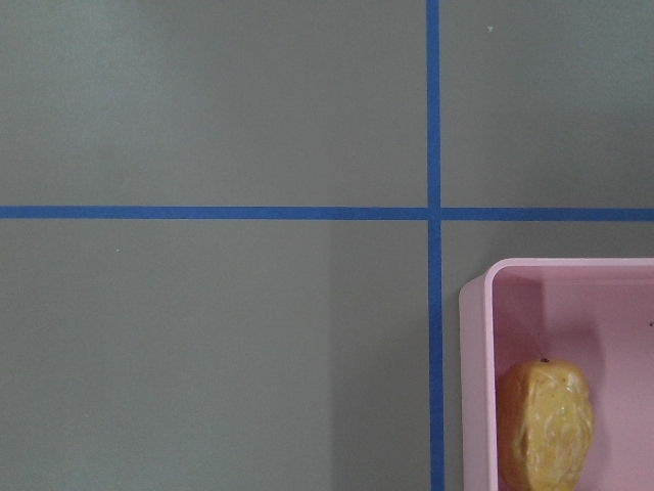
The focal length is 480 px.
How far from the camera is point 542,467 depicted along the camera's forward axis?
29.5 cm

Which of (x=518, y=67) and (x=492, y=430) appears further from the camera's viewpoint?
(x=518, y=67)

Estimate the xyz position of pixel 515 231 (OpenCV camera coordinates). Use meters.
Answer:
(0.144, -0.013, 0.366)

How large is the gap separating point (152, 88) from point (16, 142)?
12.1cm

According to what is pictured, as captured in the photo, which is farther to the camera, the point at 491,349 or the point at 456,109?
the point at 456,109

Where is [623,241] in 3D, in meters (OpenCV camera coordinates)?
(0.226, -0.005, 0.361)

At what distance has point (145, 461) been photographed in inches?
14.20

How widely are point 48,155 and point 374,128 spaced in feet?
0.873

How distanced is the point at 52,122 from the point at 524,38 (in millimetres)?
389

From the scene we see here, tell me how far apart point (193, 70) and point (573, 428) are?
380mm

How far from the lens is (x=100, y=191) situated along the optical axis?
1.255 feet

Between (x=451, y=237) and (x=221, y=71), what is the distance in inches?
8.99

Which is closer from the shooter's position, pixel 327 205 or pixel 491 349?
pixel 491 349

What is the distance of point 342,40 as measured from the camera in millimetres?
386

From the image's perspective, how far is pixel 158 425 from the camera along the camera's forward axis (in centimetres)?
36.3

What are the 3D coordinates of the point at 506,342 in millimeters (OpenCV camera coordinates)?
(134, 70, 356)

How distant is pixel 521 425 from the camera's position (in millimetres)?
302

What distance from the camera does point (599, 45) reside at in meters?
0.377

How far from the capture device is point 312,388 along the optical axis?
0.361m

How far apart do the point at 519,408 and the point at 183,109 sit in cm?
33.3

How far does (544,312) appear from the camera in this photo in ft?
1.170
